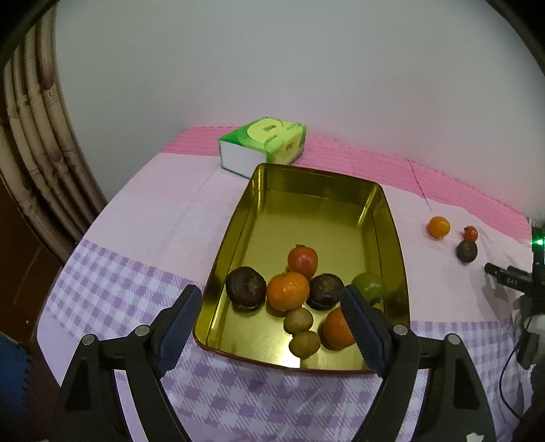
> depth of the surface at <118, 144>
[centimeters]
57.0 cm.
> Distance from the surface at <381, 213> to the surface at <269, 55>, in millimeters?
383 mm.
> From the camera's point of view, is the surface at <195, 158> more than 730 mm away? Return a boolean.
False
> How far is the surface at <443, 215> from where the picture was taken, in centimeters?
30.0 cm.
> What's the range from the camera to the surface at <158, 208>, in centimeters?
28.4 cm.
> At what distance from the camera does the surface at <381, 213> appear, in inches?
9.7 in.
